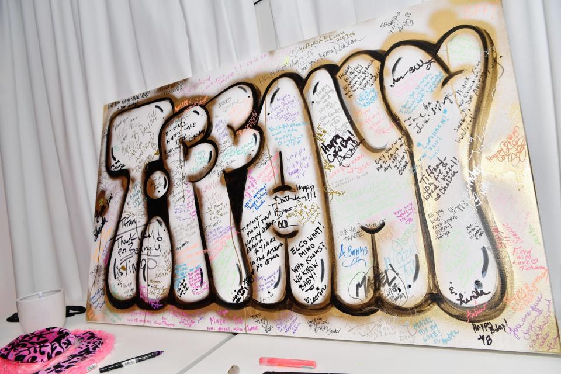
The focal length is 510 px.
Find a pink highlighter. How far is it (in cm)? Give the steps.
Pixel: (287, 362)
Edge pixels: (259, 360), (315, 364)
Size in the image = √((315 − 259)² + (364 − 360)²) = 56 px
Physical size ≈ 12.5 cm
Depth = focal length × physical size / size in the image = 510 × 12.5 / 56 = 113.8 cm
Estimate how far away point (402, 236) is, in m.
1.214
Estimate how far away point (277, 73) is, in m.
1.419
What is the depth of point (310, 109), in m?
1.358
